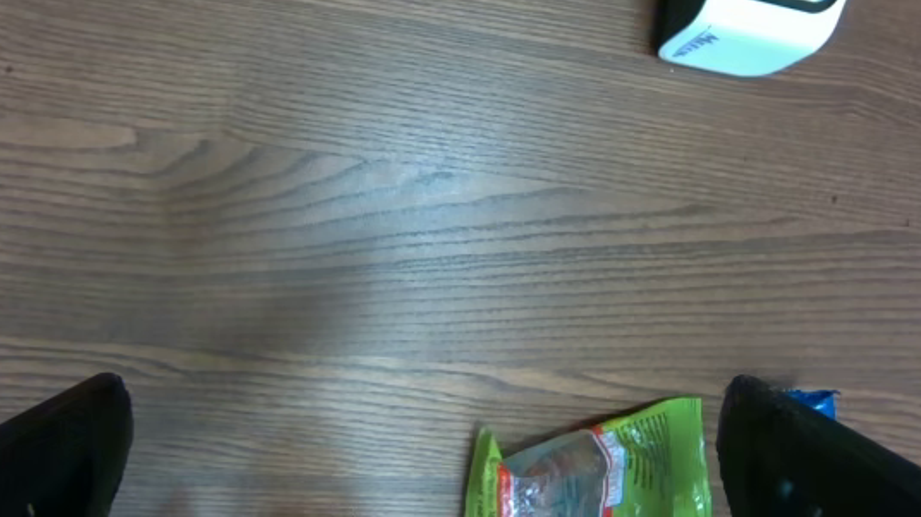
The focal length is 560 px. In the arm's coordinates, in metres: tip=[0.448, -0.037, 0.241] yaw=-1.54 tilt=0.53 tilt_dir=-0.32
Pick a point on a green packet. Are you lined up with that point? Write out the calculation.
Green packet: at (617, 468)
Where the gripper would land: (333, 278)
Offset right in the image ≈ 0.178 m
Offset up in the image ≈ -0.120 m
Image right, in the arm's axes = (cos(yaw), sin(yaw)) = (cos(-1.54), sin(-1.54)) = (0.031, -1.000)
Image up, in the arm's axes = (-sin(yaw), cos(yaw)) = (1.000, 0.031)
Move = offset right * image right + offset up * image up = 0.178 * (0.031, -1.000) + (-0.120) * (1.000, 0.031) = (-0.114, -0.182) m
New position = tip + move = (0.448, -0.037) + (-0.114, -0.182) = (0.334, -0.219) m
Distance to move = sqrt((-0.114)^2 + (-0.182)^2) = 0.215 m
Lined up (within 0.02 m)? 0.215 >= 0.02, so no
